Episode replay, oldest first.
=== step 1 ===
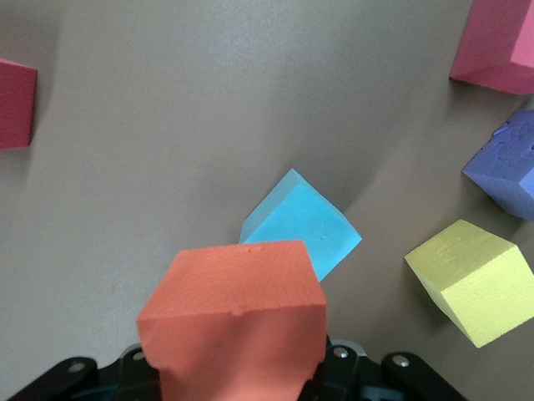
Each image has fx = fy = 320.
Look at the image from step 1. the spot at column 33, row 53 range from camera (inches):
9.2
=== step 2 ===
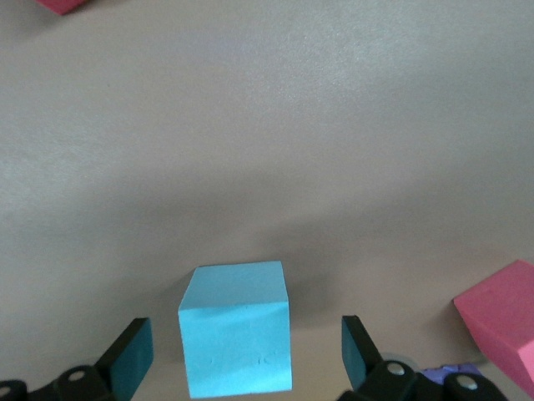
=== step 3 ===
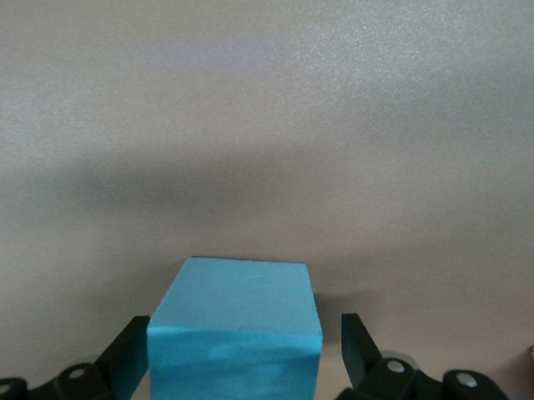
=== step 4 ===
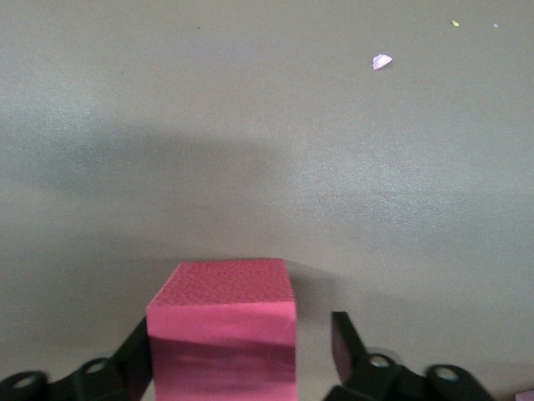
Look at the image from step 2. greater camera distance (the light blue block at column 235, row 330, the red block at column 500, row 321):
red block
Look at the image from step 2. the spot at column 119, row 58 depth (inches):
7.8
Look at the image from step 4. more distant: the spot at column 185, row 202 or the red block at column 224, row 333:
spot at column 185, row 202
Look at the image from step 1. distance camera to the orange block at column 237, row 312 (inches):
4.1
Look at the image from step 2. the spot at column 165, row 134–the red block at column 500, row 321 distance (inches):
9.9
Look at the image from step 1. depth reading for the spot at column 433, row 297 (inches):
10.8
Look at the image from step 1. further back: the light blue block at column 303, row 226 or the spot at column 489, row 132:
spot at column 489, row 132
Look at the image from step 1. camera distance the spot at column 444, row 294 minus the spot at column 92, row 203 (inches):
-1.6
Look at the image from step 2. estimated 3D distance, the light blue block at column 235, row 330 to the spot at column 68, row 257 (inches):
5.3
